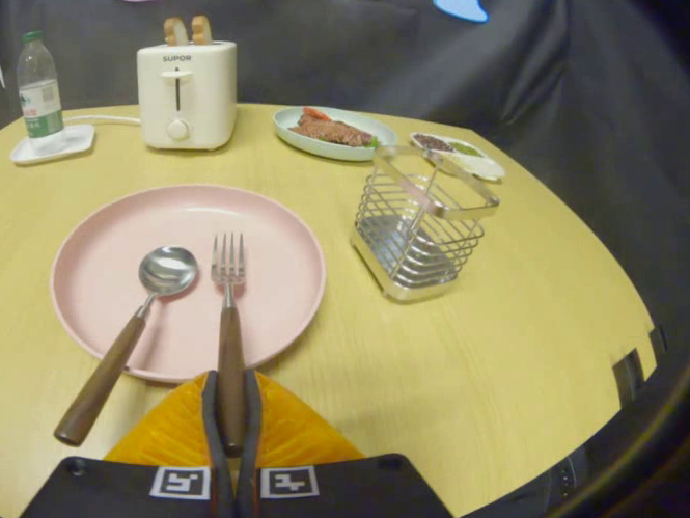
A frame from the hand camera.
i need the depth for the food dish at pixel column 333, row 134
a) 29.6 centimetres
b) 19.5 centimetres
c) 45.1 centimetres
c
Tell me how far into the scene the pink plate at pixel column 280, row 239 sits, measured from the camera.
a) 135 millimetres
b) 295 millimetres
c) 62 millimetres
b
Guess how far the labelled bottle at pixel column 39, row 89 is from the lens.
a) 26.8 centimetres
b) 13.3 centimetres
a
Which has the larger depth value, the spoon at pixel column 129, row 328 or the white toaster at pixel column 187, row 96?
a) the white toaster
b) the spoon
a
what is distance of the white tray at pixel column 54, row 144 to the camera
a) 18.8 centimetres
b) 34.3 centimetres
b
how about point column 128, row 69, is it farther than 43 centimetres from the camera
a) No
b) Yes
b
